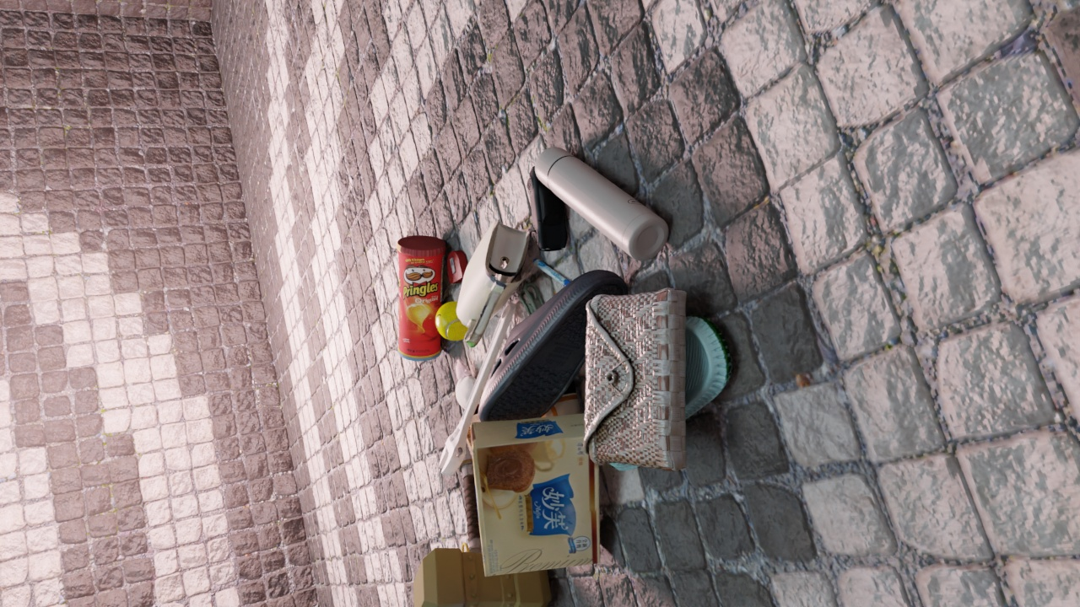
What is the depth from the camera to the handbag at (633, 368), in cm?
80.4
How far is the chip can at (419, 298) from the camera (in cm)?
139.4
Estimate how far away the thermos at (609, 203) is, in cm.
90.7
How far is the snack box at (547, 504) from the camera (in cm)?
97.9
